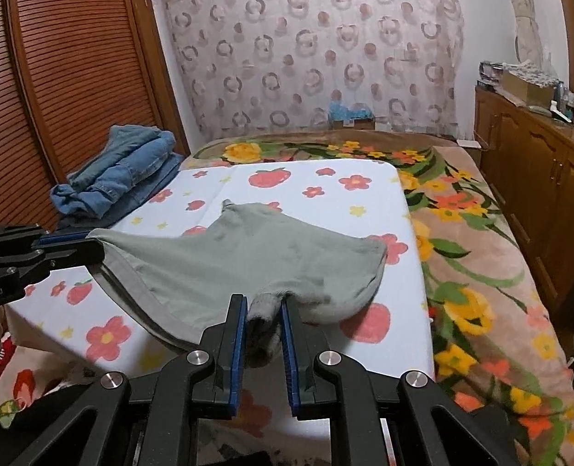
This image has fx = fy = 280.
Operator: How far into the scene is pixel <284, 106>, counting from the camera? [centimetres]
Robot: 201.8
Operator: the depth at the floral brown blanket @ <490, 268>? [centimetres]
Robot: 57.2
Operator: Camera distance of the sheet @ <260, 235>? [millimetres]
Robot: 286
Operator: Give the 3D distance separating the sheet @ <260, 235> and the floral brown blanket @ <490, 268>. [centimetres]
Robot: 60.7
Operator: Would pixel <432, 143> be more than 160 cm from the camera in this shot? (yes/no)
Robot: no
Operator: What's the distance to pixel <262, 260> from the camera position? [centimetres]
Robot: 24.5
